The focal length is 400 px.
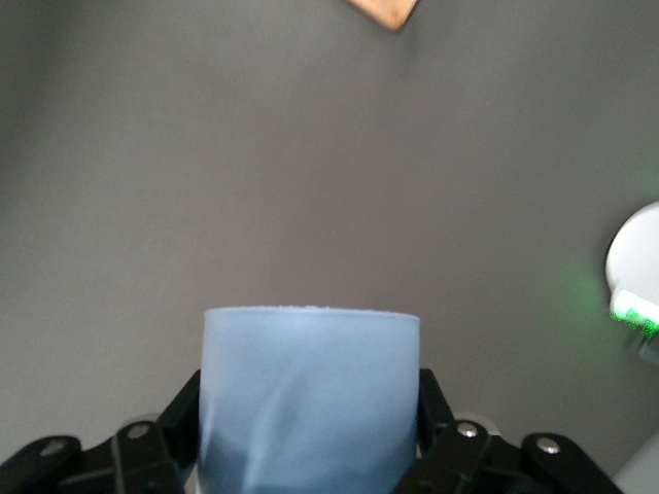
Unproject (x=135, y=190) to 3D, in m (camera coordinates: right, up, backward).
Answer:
(-0.258, 0.076, -0.519)

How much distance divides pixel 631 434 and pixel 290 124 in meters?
0.699

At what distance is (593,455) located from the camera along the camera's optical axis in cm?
62.9

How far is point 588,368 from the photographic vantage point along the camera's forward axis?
591 mm

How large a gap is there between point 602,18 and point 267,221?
1.566 feet

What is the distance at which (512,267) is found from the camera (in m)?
0.550

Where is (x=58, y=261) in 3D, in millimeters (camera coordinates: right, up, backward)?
(-378, -18, -544)

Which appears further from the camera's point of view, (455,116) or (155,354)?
(155,354)

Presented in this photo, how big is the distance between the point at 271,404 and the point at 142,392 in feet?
1.943

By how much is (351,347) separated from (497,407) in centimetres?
60.3

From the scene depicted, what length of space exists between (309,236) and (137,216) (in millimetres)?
230

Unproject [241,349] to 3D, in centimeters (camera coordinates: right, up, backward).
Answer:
(-2.4, -2.7, -10.7)

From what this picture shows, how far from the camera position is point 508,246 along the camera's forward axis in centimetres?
54.3

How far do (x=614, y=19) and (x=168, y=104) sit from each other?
1.796 feet

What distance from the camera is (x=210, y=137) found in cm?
50.2

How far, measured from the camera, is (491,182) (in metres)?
0.520

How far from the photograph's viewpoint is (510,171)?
517 millimetres

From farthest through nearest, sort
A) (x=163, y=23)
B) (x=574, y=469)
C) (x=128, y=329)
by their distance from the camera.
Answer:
(x=128, y=329)
(x=163, y=23)
(x=574, y=469)

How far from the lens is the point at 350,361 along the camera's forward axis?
0.335 feet

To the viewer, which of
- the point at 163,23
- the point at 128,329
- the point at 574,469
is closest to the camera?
the point at 574,469

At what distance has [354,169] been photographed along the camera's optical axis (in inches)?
20.25

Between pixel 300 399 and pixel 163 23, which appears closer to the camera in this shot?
pixel 300 399
